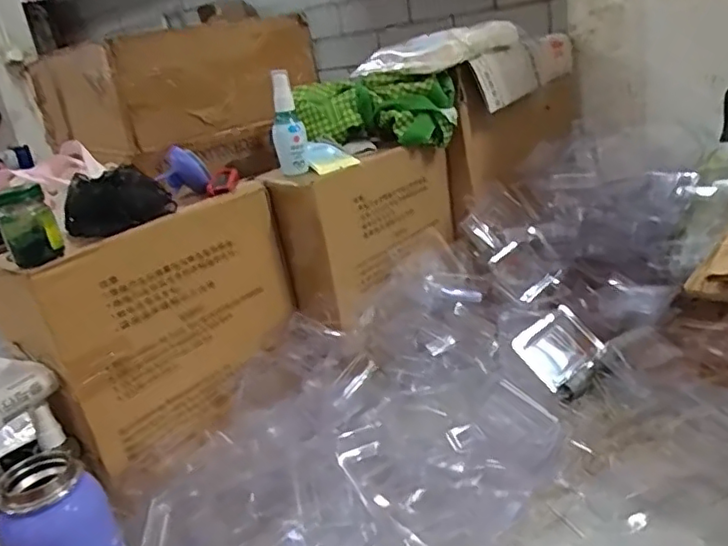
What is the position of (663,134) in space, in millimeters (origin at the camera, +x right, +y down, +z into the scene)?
(501, -232, 995)

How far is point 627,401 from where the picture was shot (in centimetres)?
65.1

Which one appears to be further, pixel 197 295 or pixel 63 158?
pixel 63 158

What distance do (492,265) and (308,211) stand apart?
24.6cm

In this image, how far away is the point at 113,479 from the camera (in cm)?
60.9

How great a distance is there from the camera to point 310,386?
698 millimetres

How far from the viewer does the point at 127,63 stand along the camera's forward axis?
2.725 feet

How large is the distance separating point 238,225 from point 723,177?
2.242 ft

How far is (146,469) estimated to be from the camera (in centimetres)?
61.7

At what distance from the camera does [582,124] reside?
3.666 feet

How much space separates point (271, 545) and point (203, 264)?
30.1 centimetres

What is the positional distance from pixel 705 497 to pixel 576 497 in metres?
0.11

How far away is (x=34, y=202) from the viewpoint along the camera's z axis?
1.766 ft

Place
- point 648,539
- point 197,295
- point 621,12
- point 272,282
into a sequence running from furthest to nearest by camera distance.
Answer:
point 621,12, point 272,282, point 197,295, point 648,539

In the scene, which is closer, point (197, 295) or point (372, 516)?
point (372, 516)

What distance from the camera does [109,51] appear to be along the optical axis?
793mm

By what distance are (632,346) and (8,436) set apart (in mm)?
753

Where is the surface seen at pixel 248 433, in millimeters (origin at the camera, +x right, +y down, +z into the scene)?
(-127, 177, 670)

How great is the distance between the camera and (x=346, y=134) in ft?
2.81

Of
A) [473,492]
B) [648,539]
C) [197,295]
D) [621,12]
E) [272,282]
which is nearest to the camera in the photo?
[648,539]

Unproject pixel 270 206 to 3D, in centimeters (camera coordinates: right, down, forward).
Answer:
(-11.2, -8.0, 72.7)

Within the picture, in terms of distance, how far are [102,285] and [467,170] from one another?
52.2cm

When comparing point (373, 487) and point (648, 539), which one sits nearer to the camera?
point (648, 539)
